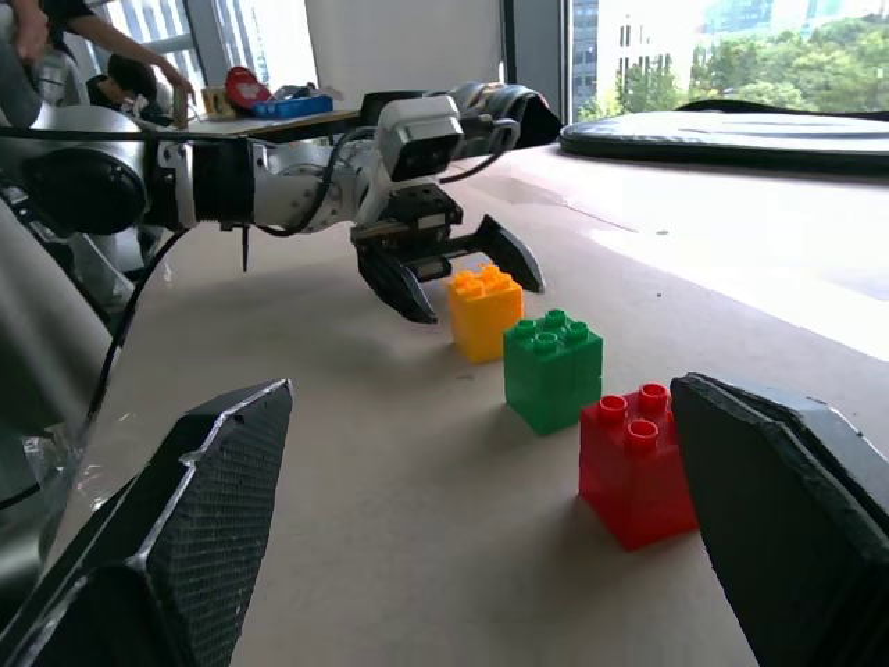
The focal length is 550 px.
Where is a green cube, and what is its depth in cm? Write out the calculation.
Position in the image: (553, 353)
Edge pixels: (553, 310), (553, 431)
Apparent span = 431 - 310 = 121 px
Real span ≈ 5.0 cm
Depth = focal length · real span / apparent span = 550 · 5.0 / 121 = 22.7 cm
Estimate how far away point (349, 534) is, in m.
0.19
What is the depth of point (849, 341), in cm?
25.8
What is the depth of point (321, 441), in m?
0.24
